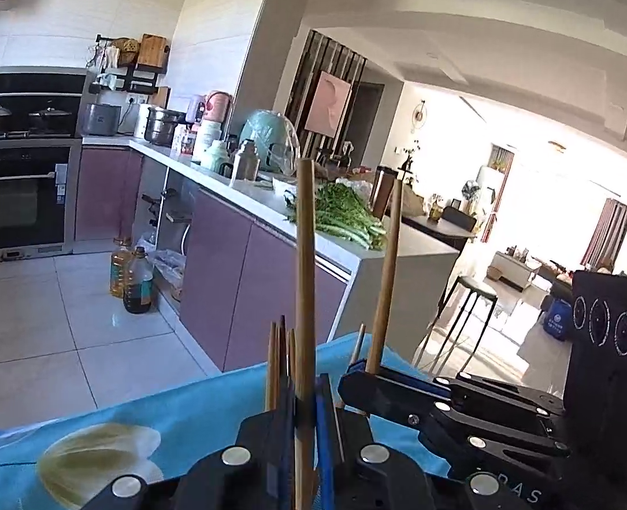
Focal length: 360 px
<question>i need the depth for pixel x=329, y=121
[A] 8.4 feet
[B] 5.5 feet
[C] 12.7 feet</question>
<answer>C</answer>
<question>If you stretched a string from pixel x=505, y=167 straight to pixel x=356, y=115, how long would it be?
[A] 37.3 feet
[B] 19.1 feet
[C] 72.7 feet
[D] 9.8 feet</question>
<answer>D</answer>
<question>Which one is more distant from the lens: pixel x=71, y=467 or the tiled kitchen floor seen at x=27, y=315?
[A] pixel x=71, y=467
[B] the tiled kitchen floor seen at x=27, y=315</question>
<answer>B</answer>
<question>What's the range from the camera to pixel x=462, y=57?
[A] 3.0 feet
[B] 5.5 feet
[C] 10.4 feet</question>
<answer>C</answer>
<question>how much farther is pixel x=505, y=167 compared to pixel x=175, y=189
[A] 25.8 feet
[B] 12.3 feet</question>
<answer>B</answer>
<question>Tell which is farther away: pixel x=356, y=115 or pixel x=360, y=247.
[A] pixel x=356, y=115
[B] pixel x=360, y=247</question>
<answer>A</answer>
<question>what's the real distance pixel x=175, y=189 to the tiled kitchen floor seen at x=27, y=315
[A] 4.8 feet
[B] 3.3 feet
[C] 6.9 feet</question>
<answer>B</answer>
